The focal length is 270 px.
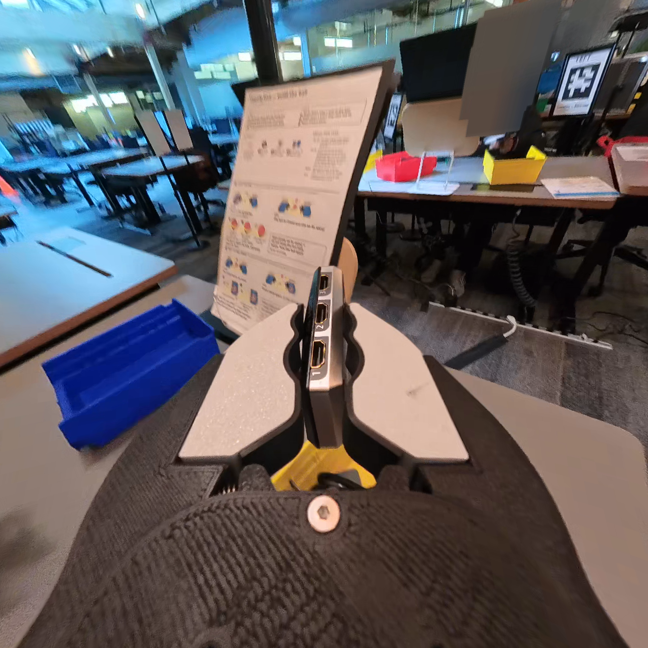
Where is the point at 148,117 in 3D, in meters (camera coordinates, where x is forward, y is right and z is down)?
(2.357, -1.520, -1.787)

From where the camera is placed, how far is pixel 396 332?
106 millimetres

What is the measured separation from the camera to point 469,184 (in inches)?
54.29

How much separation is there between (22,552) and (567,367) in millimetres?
1873

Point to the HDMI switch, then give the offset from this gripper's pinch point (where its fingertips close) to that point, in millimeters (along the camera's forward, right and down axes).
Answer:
(322, 345), offset (-27, -1, 17)

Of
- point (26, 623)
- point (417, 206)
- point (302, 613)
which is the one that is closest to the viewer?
point (302, 613)

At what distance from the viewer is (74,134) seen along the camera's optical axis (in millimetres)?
4938

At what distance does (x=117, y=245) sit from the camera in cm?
120.8

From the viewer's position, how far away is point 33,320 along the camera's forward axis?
2.613 ft

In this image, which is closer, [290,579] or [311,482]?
[290,579]

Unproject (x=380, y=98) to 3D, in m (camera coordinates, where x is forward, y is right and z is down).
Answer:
(0.355, 0.074, -0.295)

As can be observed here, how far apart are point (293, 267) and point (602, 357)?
5.572 feet

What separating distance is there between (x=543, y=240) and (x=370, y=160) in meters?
1.534

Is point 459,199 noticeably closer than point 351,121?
No

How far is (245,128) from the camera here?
509 mm

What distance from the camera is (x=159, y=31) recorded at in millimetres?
4958

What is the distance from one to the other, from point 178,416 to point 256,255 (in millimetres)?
471

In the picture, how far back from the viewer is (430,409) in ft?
0.246
